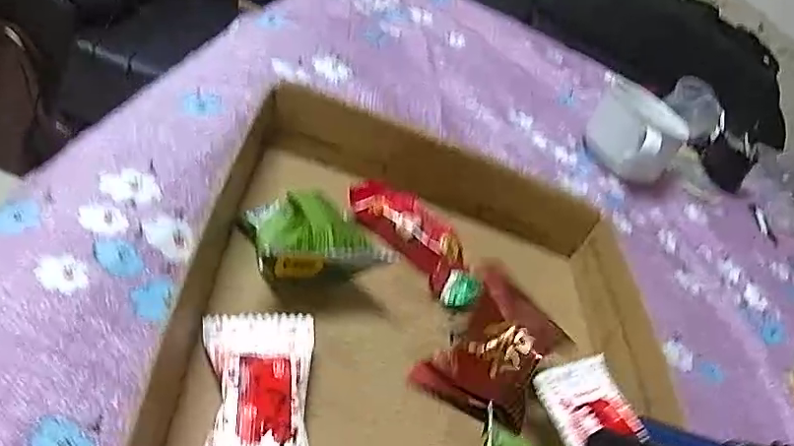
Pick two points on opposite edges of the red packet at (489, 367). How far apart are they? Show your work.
True size: about 5.0 cm
Edges: (461, 407), (535, 304)
Apparent size = sqrt((535 - 461)^2 + (407 - 304)^2) = 127 px
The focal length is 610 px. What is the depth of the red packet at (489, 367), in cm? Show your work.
Depth = focal length * true size / apparent size = 610 * 5.0 / 127 = 24.0 cm
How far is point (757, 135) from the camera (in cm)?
139.2
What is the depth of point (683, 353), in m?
0.329
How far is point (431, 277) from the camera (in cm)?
27.6
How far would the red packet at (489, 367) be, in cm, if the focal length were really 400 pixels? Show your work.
Depth = focal length * true size / apparent size = 400 * 5.0 / 127 = 15.7 cm
